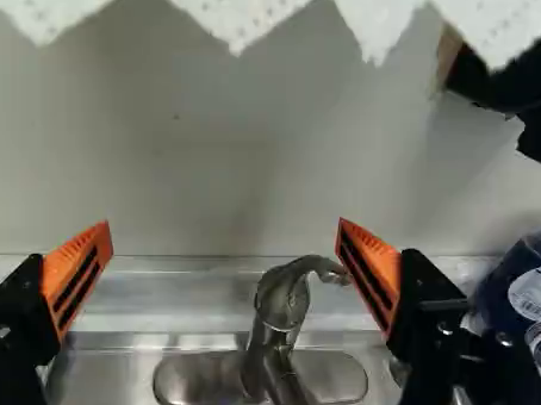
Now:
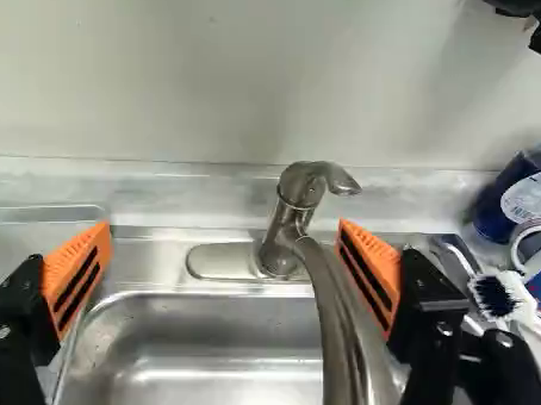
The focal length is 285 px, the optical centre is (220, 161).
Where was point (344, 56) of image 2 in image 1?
[320, 149]
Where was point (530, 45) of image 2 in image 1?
[519, 148]
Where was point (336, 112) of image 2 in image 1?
[318, 203]
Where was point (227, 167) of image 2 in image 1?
[203, 260]
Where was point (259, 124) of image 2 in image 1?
[235, 216]
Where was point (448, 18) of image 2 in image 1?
[424, 112]
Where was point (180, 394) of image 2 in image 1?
out of view
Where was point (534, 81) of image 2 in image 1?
[523, 167]
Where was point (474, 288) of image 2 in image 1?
hidden
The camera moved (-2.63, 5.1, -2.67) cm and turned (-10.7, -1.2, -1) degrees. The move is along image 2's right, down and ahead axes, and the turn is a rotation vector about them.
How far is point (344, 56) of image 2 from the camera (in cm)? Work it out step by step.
In image 1: (320, 149)
Lens distortion: small
Corrected for the turn = (320, 149) rotated by (10.7, 1.2, 1) degrees = (330, 96)
Shift in y = 96 - 56 = 40 px
Pixels from centre = 96 - 161 = -65 px
Depth = (focal length * move down - pixels from centre * move ahead) / shift = (285 * 5.1 - (-65) * (-2.67)) / 40 = (1453.5 - 173.55) / 40 = 1279.95 / 40 = 32.0 cm
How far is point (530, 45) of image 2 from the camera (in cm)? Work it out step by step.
In image 1: (519, 148)
Lens distortion: too large to triangulate
Estimated depth ~ 22.5 cm
